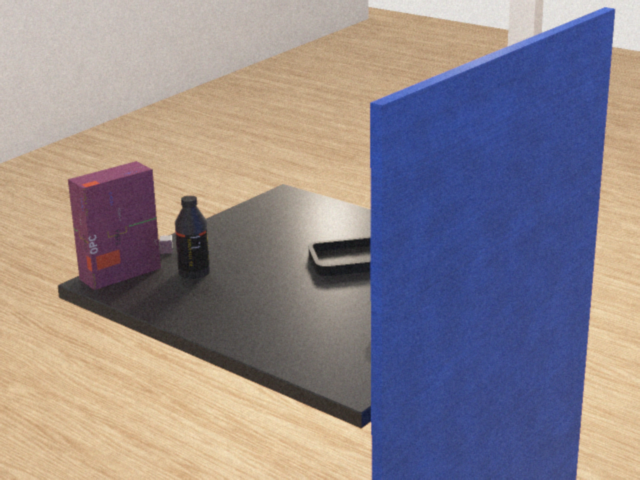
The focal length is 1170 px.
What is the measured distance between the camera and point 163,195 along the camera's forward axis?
185.30 inches

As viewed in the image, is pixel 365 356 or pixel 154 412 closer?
pixel 365 356

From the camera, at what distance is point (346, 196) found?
15.275ft

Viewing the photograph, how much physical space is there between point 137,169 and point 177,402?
1.273m

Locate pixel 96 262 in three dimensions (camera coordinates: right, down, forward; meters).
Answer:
(-0.410, 0.041, 2.148)

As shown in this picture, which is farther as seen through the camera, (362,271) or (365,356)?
(362,271)

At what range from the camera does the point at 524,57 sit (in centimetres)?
178.8

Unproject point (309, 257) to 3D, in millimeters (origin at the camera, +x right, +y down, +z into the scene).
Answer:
(-20, 34, 2268)

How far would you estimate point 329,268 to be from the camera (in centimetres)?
219.2

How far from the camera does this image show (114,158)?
5112 mm

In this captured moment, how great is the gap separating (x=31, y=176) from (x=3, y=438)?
1.995 m

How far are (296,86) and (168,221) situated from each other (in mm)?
1789

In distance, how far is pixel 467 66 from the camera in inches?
66.37

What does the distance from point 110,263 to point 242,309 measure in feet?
0.906

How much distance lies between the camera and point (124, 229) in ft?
7.097

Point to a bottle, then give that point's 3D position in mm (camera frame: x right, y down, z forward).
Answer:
[191, 240], at (-238, 1, 2166)

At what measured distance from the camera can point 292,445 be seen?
3.084 m
